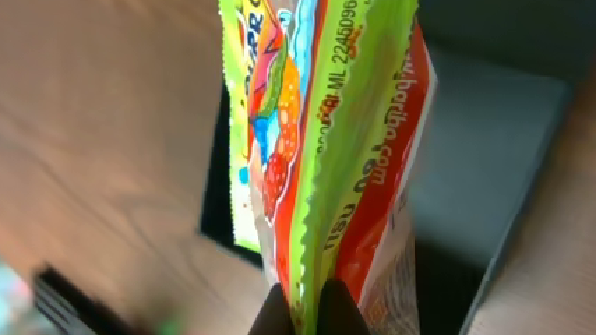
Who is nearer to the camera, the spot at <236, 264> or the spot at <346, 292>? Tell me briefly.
Closer: the spot at <346, 292>

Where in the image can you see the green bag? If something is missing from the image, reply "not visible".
<334, 152>

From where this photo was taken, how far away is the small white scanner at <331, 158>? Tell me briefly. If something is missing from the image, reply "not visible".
not visible

